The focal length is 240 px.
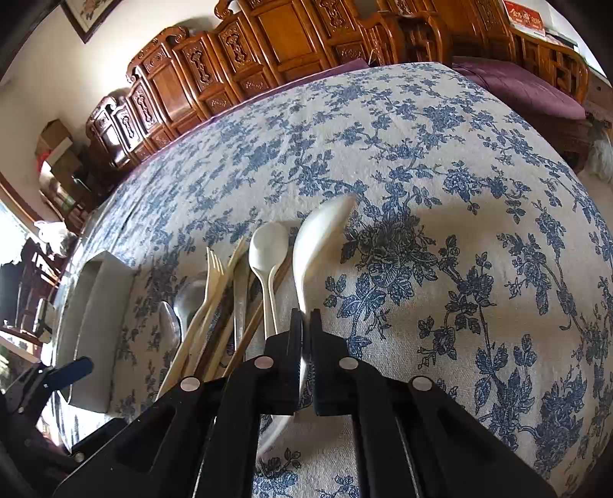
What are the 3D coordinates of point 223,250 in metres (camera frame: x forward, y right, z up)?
(0.205, -0.074, 0.008)

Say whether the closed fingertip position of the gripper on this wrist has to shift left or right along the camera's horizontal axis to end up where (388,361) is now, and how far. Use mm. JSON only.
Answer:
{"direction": "right", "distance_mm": 43}

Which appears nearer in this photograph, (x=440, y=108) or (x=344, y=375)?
(x=344, y=375)

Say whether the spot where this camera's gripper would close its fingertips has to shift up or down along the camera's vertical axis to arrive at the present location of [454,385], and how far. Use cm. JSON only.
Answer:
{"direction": "down", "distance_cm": 2.8}

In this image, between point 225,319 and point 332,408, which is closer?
point 332,408

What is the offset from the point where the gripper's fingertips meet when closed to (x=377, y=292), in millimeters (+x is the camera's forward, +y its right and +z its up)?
(4, 41, 17)

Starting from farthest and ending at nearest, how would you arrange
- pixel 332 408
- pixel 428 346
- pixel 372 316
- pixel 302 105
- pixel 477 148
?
pixel 302 105 → pixel 477 148 → pixel 372 316 → pixel 428 346 → pixel 332 408

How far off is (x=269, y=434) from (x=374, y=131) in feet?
0.930

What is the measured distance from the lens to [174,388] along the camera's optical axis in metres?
0.060

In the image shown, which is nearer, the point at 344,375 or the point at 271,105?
the point at 344,375

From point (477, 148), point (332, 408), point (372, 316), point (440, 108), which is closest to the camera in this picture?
point (332, 408)

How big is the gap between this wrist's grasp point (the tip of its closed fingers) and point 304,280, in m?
0.024

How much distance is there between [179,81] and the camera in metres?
0.868

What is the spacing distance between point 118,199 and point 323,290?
0.731 m

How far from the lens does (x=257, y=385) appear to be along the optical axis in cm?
6.7

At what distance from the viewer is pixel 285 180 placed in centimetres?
22.6

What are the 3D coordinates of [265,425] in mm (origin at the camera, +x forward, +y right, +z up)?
(113, -24, -98)

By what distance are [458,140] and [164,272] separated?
33.5 cm

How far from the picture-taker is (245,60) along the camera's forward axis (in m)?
0.796

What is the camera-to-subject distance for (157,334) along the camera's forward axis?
18.4cm

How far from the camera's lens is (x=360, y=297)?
0.136 m

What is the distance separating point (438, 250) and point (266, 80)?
45.17 inches

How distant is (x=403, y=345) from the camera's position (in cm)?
11.2

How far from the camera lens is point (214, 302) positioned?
161mm

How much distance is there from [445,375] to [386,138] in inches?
8.51

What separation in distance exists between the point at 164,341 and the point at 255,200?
0.529ft

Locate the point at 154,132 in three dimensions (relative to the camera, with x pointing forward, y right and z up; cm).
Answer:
(109.0, -93.2, 78.4)
